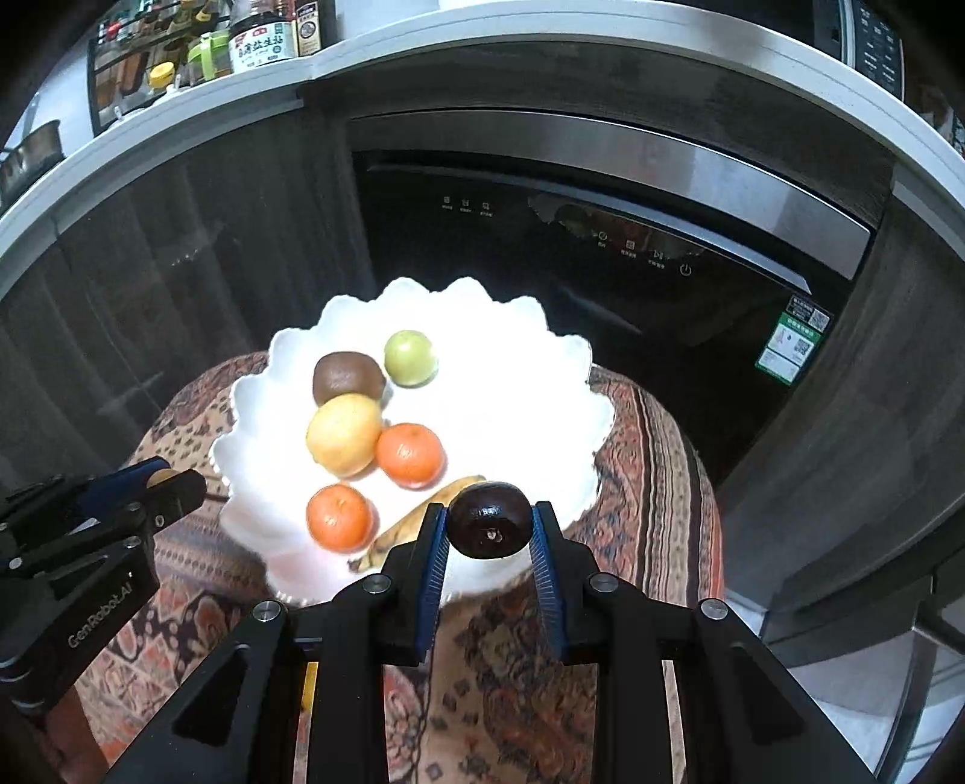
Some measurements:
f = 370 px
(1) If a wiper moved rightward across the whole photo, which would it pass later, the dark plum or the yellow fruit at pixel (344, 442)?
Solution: The dark plum.
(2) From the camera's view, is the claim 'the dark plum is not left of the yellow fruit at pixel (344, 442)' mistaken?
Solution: No.
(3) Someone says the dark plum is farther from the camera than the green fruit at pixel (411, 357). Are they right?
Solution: No.
